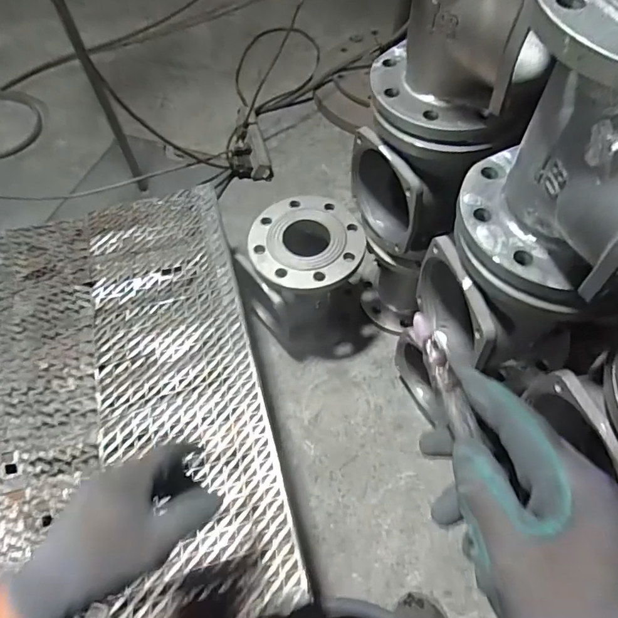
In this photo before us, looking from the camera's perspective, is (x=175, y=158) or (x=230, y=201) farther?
(x=175, y=158)

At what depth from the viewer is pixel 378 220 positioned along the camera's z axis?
73.7cm

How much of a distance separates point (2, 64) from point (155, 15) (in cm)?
63.5

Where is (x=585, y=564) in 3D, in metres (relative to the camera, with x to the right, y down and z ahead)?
(0.124, 0.115, 0.210)

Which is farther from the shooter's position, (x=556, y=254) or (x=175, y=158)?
(x=175, y=158)

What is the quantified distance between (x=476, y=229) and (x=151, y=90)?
131.0 cm

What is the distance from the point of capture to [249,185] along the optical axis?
1.191 metres

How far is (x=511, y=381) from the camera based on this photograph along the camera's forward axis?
0.639m

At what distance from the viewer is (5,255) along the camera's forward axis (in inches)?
33.21

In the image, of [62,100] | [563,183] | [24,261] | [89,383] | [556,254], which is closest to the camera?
[563,183]

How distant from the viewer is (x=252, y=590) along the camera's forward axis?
1.807 feet

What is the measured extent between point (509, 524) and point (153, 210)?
81.6cm

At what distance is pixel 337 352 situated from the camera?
92.8 cm

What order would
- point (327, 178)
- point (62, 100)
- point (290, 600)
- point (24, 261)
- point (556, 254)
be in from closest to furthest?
point (556, 254) < point (290, 600) < point (24, 261) < point (327, 178) < point (62, 100)

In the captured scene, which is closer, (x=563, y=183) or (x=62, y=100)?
(x=563, y=183)

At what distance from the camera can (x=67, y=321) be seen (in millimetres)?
761

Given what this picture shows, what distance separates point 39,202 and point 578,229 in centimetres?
122.1

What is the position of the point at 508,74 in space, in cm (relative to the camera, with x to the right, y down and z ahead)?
(19.9, -23.4, 46.6)

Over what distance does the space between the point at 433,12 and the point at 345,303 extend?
0.573 meters

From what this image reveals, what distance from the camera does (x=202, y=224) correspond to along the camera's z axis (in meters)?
0.850

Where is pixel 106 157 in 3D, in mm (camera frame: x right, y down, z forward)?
(-543, -407, 1250)

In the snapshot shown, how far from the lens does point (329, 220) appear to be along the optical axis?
80.7cm
